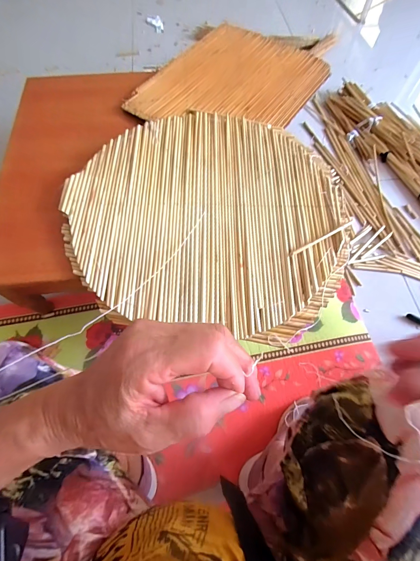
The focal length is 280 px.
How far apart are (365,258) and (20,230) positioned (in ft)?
2.918

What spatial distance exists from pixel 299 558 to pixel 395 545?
101 millimetres

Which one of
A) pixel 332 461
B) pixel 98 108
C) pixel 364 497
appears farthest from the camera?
pixel 98 108

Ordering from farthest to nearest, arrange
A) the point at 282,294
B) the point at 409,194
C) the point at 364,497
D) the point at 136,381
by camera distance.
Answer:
1. the point at 409,194
2. the point at 282,294
3. the point at 364,497
4. the point at 136,381

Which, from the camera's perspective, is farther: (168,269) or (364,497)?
(168,269)

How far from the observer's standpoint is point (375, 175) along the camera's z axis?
95.6cm

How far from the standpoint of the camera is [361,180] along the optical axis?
3.145ft

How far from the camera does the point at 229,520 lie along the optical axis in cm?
33.0

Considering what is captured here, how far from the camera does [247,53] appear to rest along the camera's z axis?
85.7cm

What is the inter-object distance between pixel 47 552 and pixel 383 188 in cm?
117.9

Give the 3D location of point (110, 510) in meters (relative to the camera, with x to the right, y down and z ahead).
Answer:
(-0.120, 0.274, 0.339)

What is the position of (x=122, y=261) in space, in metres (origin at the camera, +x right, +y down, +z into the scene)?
(-0.175, -0.038, 0.564)

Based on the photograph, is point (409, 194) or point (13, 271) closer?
point (13, 271)

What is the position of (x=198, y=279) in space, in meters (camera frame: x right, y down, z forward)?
(-0.022, -0.001, 0.551)

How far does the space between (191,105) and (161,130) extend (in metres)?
0.154

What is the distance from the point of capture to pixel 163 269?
1.840 feet

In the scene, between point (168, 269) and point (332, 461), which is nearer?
point (332, 461)

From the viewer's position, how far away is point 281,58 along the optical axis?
33.61 inches

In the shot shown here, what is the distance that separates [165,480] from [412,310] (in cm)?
76.6

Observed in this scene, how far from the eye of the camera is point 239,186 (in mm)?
630

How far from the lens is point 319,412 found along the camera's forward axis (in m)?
0.320

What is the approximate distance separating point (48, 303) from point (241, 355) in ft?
2.333

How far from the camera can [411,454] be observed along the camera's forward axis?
9.63 inches
